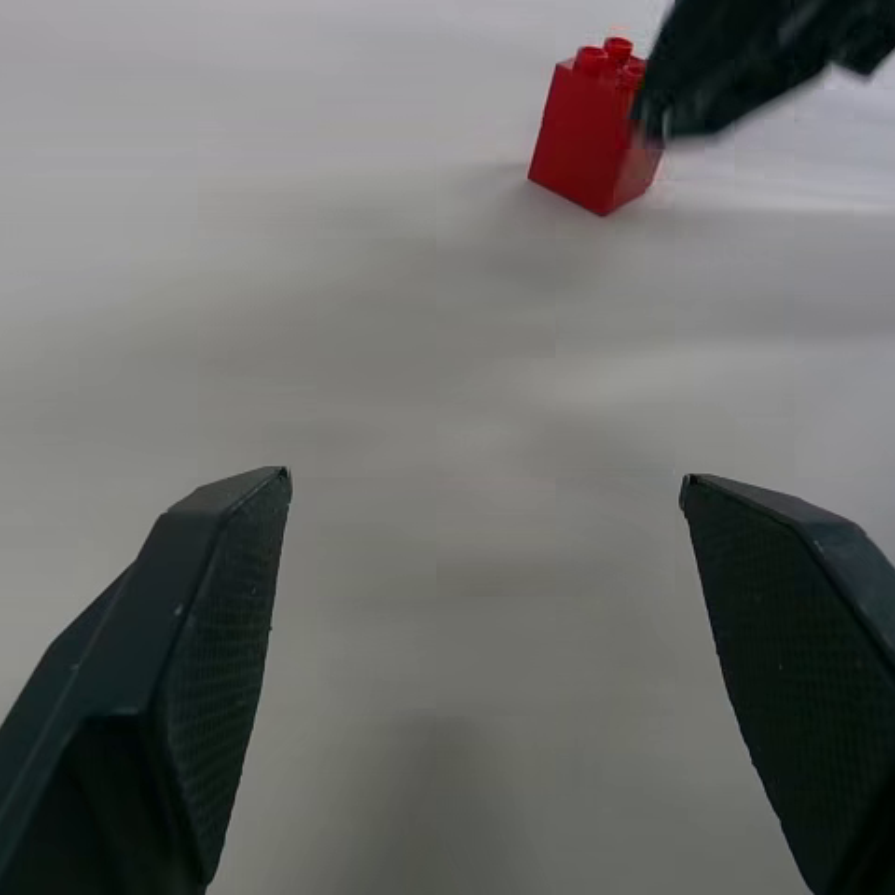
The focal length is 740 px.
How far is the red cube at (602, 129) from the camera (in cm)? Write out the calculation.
Real size ≈ 5.3 cm
Opposite edges: (583, 207), (625, 39)
Apparent size = √((625 - 583)² + (207 - 39)²) = 173 px
Distance = focal length × real size / apparent size = 740 × 5.3 / 173 = 22.7 cm
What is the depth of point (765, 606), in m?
0.08
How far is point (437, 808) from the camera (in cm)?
9.8
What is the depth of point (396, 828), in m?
0.10
